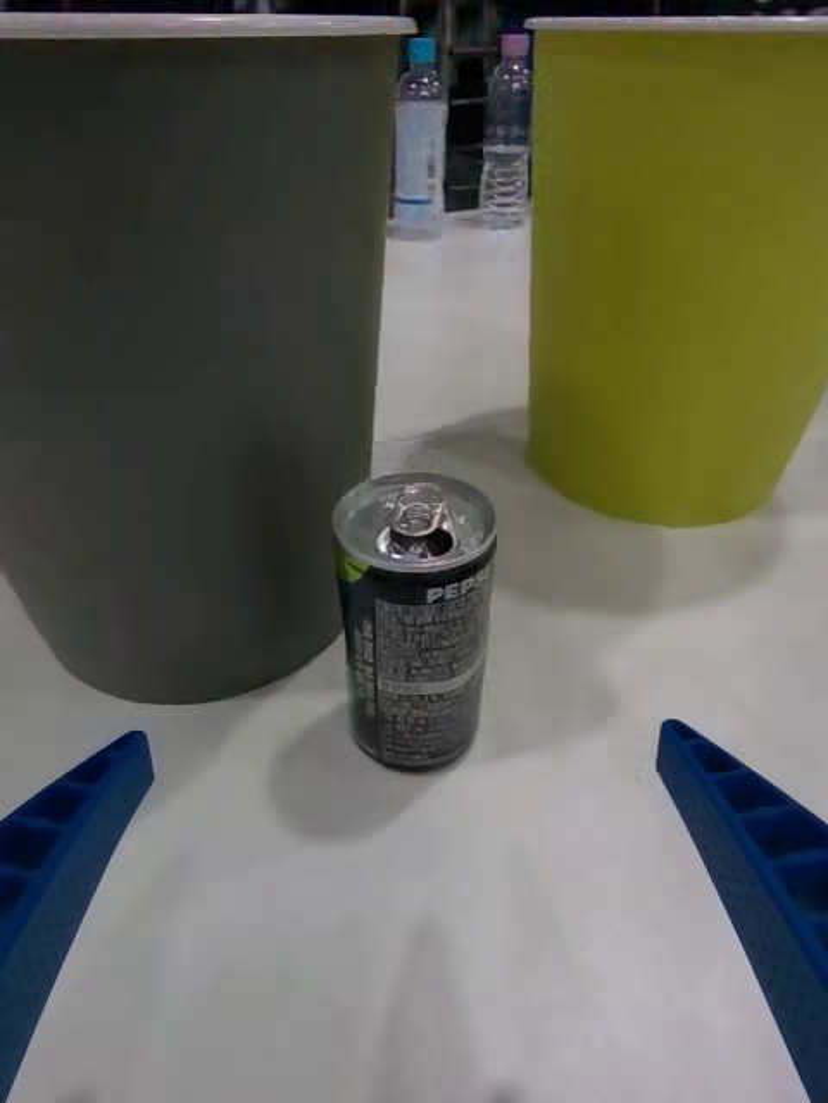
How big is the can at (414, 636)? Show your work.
Physical span ≈ 11.1 cm
Edge pixels: (414, 473), (414, 771)
Span in the image = 771 - 473 = 298 px
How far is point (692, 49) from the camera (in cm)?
24.2
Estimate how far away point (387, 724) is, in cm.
24.2
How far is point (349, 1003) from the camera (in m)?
0.197
